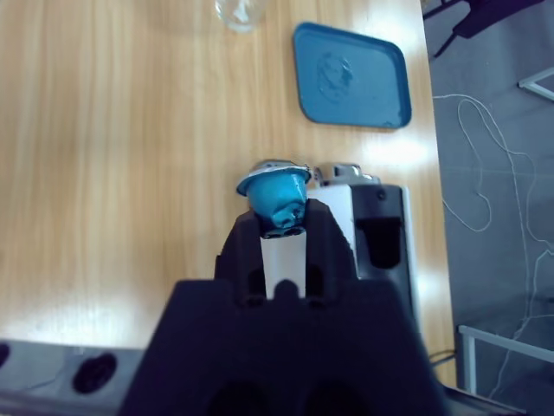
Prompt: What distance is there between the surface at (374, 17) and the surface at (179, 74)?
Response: approximately 0.397 m

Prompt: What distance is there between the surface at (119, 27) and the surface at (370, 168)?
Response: approximately 0.420 m

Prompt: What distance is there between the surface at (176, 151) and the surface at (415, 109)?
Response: approximately 0.458 m

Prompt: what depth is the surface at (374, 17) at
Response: approximately 0.489 m

